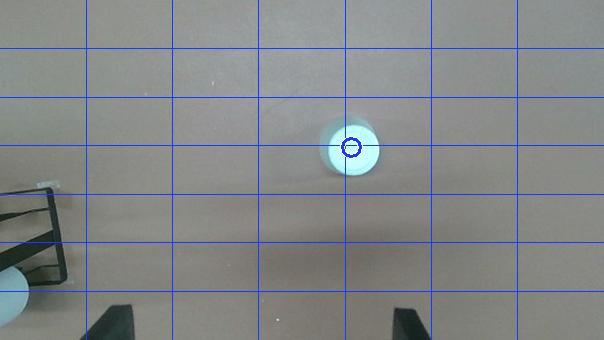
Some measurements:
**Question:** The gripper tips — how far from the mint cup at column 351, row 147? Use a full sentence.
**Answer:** From the end effector fingertips to the mint cup at column 351, row 147 it is 33.2 centimetres.

